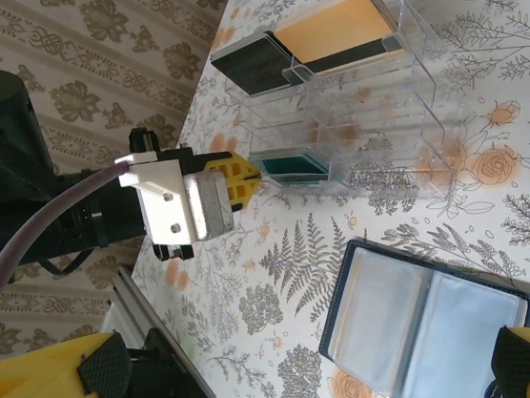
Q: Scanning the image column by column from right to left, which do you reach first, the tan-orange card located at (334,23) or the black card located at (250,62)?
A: The tan-orange card.
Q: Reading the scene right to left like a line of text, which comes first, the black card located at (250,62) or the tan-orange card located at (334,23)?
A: The tan-orange card.
